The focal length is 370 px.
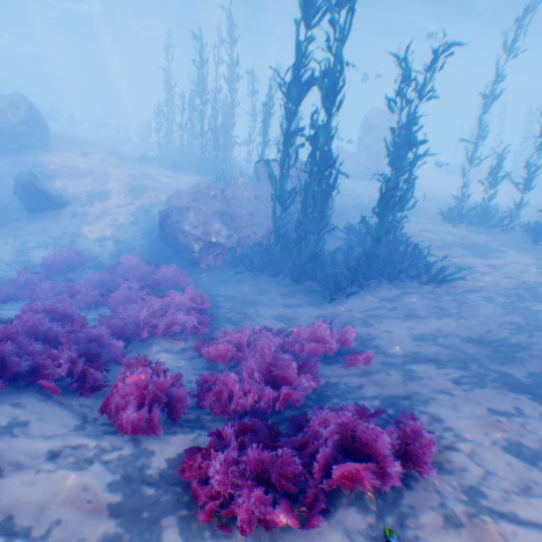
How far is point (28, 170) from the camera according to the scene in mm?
14802

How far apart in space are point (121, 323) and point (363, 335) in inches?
194

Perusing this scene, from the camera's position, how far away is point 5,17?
4308 centimetres

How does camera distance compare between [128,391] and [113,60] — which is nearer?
[128,391]

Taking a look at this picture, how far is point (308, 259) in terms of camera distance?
10267 millimetres

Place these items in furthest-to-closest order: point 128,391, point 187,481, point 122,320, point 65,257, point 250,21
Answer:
point 250,21, point 65,257, point 122,320, point 128,391, point 187,481

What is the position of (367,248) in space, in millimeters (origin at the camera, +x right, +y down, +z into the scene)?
(2256, -480, 9276)

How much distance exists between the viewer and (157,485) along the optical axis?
3090 mm

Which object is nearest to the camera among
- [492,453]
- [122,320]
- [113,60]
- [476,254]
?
[492,453]

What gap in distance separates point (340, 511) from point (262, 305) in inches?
263

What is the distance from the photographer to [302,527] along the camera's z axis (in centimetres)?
282

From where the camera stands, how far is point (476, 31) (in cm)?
3952

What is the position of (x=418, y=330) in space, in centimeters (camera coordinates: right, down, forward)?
(285, 121, 759)

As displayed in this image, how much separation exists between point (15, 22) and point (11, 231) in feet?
156

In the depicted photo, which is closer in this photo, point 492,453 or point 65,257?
point 492,453

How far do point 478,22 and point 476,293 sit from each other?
3778cm

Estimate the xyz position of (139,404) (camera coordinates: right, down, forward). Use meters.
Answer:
(-1.43, 1.46, 3.82)

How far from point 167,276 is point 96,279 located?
8.43 feet

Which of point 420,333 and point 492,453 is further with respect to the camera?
point 420,333

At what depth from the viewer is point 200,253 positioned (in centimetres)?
1222

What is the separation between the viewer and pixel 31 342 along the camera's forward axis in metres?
4.56

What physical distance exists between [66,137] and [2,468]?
25858 mm

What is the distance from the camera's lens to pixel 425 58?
53229 millimetres
